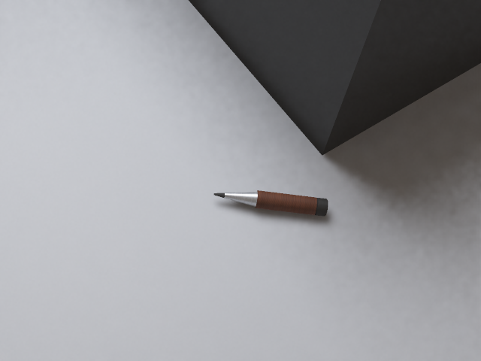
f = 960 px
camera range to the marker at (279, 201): 87 cm
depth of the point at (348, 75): 81 cm
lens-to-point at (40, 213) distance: 84 cm
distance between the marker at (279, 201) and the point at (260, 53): 15 cm
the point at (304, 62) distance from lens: 86 cm
